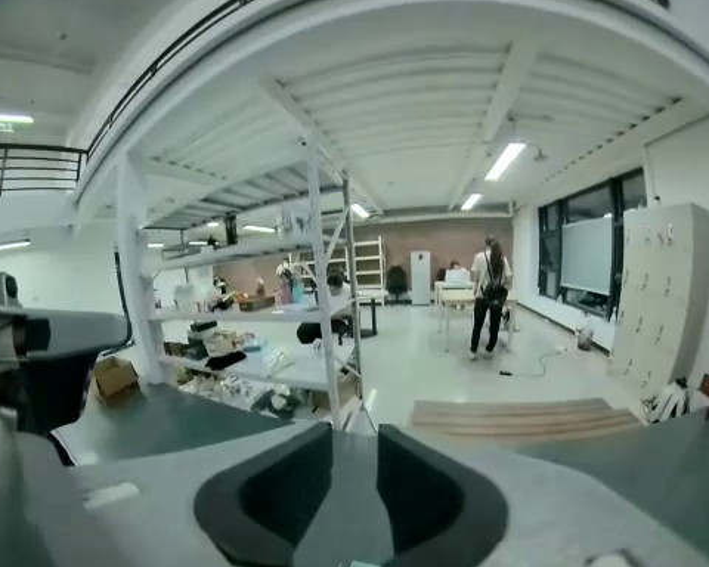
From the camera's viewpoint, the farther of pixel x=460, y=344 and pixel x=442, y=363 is pixel x=460, y=344.
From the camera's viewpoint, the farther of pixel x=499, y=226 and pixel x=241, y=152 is pixel x=499, y=226.
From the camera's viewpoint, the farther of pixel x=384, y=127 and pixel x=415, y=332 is pixel x=415, y=332.
